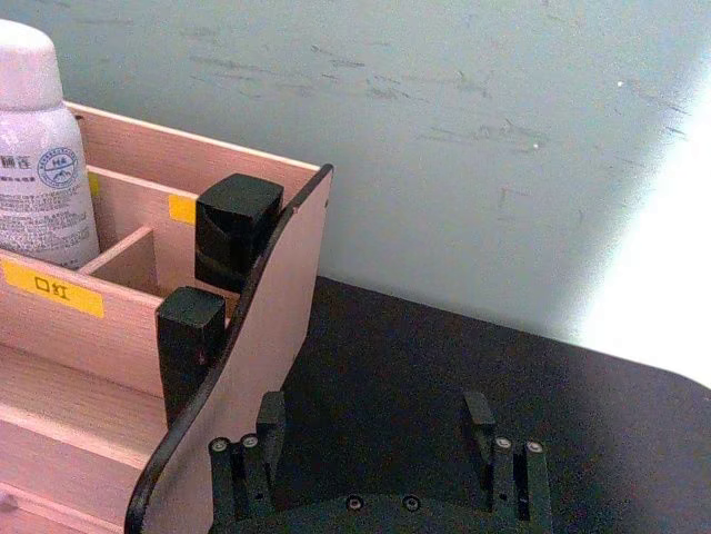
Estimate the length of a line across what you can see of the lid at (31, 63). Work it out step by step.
True size: about 3.2 cm
Opposite edges: (31, 28), (31, 109)
Size in the image = 109 - 28 = 81 px
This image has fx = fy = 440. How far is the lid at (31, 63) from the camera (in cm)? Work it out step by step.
Distance from the camera = focal length * true size / size in the image = 440 * 3.2 / 81 = 17.4 cm
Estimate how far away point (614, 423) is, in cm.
31.5
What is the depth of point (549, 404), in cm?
31.9
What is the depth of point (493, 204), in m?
0.352
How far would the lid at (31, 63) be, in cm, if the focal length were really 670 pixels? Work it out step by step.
Distance from the camera = focal length * true size / size in the image = 670 * 3.2 / 81 = 26.5 cm
